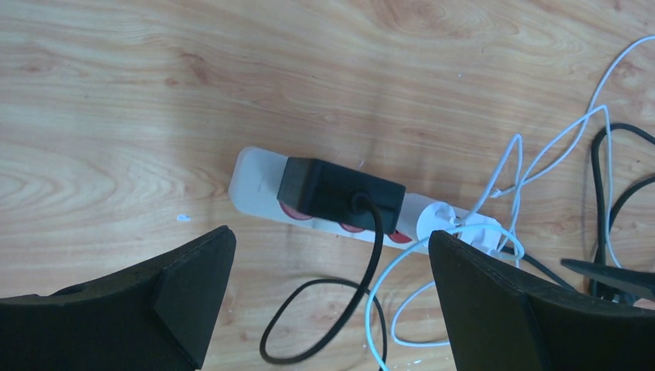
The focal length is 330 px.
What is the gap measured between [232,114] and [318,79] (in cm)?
7.1

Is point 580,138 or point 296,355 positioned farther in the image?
point 580,138

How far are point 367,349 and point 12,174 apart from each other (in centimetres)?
30.5

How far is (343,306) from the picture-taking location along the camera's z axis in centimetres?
30.2

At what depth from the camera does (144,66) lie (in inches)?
8.56

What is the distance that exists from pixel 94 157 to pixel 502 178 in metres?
0.356

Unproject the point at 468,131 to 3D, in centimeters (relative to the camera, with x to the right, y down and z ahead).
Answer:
(12.9, -5.5, 31.8)

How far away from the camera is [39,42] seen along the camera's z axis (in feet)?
0.645

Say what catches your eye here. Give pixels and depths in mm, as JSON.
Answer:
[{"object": "black block plug", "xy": [340, 193], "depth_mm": 179}]

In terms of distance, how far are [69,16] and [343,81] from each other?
182mm

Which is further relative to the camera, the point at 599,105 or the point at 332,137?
the point at 599,105

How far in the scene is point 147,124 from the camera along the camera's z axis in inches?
8.80

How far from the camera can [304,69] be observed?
0.837ft

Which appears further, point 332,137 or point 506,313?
point 332,137

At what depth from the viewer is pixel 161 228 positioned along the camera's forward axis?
0.237 m

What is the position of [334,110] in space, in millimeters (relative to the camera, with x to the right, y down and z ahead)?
(1, -63, 269)

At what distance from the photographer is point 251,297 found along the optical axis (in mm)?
270

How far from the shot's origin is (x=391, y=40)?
0.904 feet
